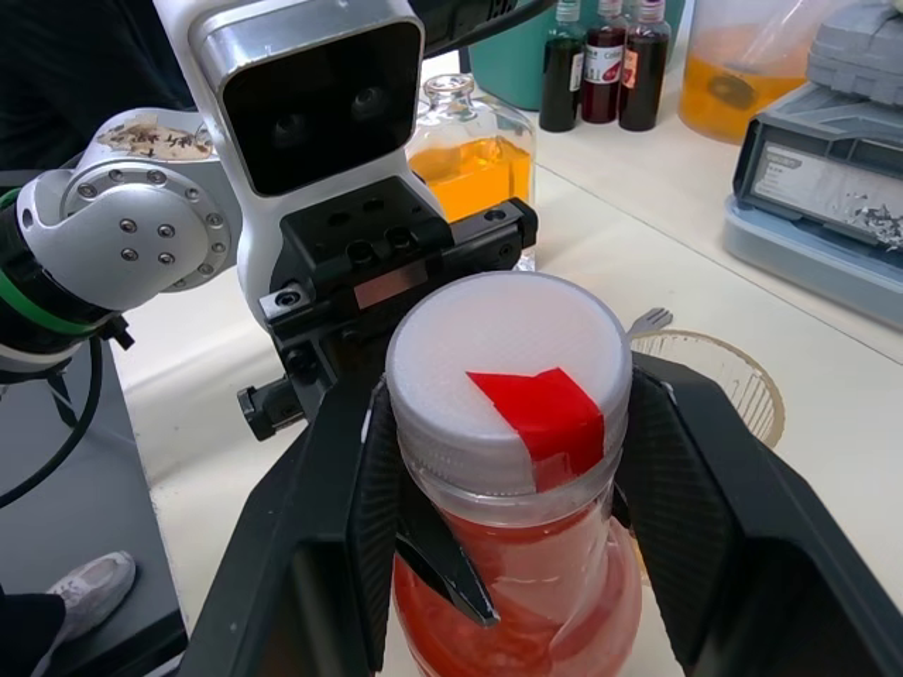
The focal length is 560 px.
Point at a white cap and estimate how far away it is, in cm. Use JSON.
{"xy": [508, 375], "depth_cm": 7.8}
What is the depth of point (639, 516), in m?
0.078
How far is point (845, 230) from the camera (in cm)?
35.5
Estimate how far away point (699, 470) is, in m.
0.063
